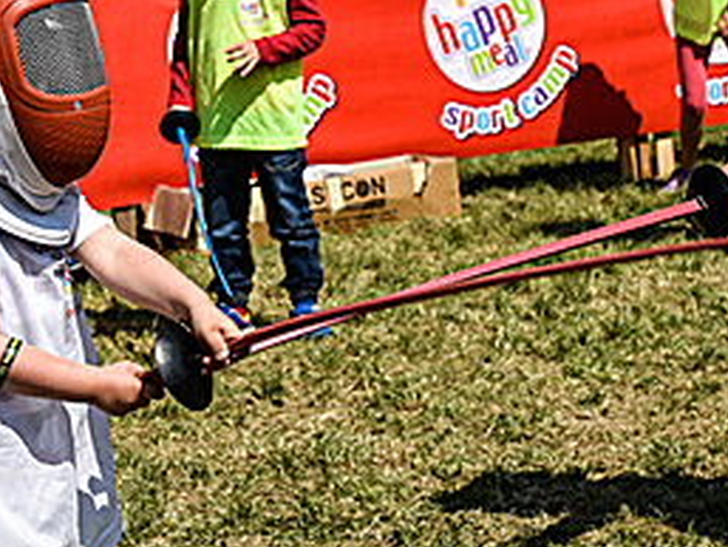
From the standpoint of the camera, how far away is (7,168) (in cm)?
293

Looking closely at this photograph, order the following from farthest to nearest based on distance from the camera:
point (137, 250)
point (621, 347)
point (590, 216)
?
point (590, 216) > point (621, 347) > point (137, 250)

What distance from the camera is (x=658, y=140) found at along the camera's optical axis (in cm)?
1056

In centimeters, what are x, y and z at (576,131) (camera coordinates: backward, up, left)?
(-1043, 98, -148)

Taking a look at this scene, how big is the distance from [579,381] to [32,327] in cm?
322

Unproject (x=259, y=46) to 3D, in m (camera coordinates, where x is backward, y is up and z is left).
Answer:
(-6.48, 0.97, 0.44)

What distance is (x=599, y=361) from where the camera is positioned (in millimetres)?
6019

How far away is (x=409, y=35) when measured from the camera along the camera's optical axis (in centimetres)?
1004

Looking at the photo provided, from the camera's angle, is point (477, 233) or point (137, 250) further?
point (477, 233)

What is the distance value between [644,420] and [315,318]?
266cm

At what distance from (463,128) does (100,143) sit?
7.32m

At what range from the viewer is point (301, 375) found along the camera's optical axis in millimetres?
6186

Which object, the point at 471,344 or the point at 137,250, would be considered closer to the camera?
the point at 137,250

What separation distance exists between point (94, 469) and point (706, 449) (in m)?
2.48

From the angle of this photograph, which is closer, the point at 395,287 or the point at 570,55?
the point at 395,287

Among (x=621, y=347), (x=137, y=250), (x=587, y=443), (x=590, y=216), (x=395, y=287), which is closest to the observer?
(x=137, y=250)

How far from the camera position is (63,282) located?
312cm

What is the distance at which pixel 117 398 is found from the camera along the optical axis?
283 centimetres

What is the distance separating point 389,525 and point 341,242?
4.36m

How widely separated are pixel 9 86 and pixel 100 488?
0.87m

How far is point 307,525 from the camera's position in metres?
4.61

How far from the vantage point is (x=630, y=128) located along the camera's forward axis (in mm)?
10452

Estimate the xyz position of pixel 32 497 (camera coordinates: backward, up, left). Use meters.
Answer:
(-2.97, -0.44, 0.65)
